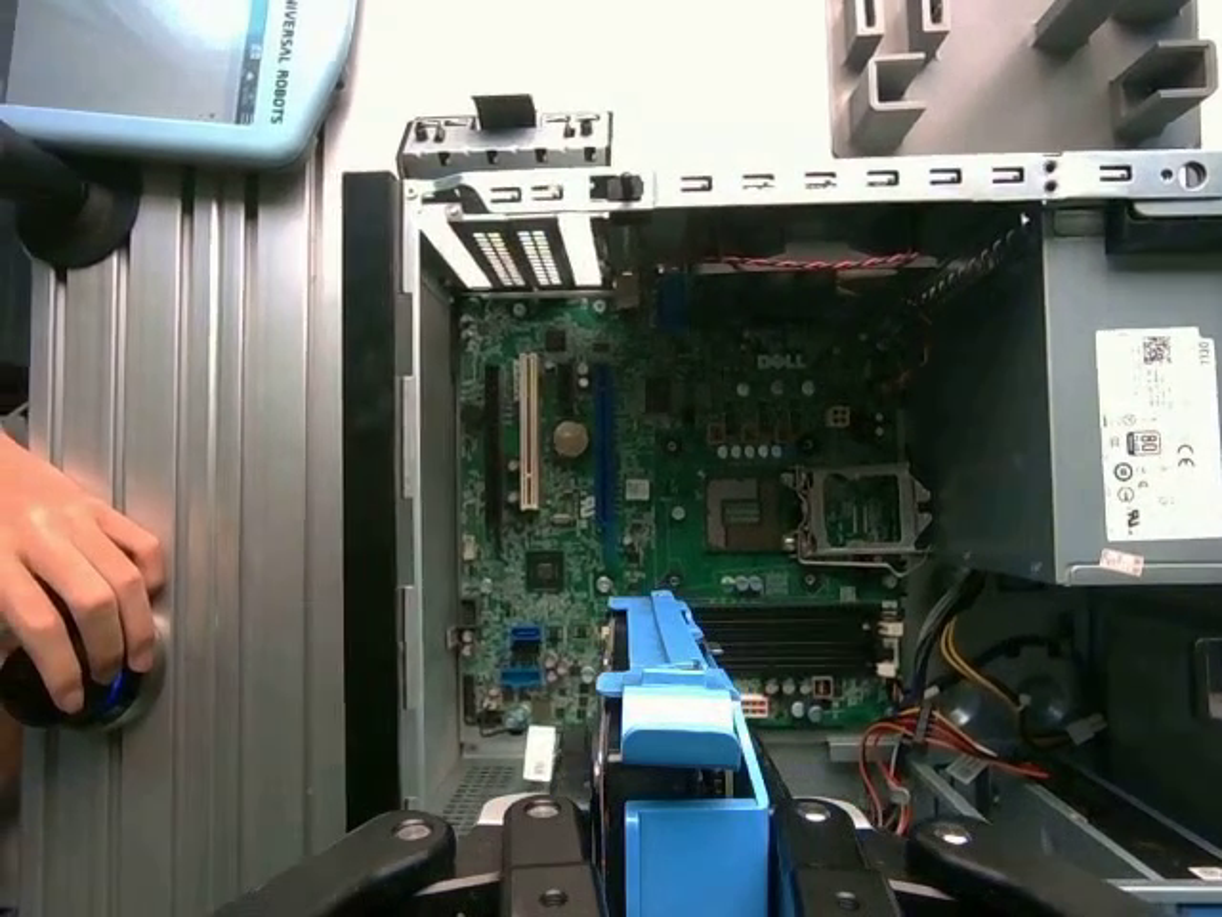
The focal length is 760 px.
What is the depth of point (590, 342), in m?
0.42
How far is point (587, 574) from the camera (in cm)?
42.0
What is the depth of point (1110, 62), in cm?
42.8
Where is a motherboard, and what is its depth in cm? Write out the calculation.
Pixel: (690, 444)
Opposite edges: (463, 504), (923, 499)
Apparent size = sqrt((923 - 463)^2 + (504 - 499)^2) = 460 px
Physical size: about 24.7 cm
Distance = focal length * physical size / apparent size = 760 * 24.7 / 460 = 40.8 cm
